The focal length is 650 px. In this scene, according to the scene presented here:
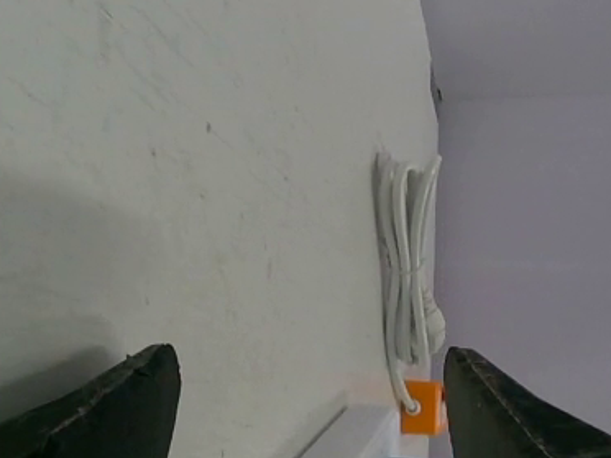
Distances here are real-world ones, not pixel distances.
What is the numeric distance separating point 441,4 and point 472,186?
0.268 metres

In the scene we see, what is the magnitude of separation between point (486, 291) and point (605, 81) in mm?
320

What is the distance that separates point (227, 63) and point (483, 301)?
0.710m

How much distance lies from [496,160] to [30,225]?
846mm

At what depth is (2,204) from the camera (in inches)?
4.69

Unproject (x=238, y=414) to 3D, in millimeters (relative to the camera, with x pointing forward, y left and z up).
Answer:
(219, 23, -64)

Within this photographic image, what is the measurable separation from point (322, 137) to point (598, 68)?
65.0 centimetres

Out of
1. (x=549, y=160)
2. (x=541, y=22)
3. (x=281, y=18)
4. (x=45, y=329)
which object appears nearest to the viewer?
(x=45, y=329)

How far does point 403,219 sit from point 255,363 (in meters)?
0.236

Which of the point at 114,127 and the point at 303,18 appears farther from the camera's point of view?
the point at 303,18

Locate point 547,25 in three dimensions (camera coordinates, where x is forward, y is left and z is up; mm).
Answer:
(753, -280, 234)

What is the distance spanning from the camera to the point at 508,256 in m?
0.863

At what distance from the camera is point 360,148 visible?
402 mm

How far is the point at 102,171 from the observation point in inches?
5.86

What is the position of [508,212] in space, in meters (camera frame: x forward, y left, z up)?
(0.879, -0.278, 0.022)

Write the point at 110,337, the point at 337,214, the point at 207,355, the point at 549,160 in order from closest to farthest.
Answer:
the point at 110,337 < the point at 207,355 < the point at 337,214 < the point at 549,160

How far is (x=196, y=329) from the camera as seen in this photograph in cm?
19.0

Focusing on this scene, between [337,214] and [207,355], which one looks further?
[337,214]

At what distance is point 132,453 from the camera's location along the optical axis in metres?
0.118

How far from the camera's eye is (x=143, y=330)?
0.535 feet

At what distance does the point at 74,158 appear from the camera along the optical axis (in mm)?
139

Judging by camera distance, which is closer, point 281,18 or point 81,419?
point 81,419

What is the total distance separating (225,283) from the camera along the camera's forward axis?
0.694 feet
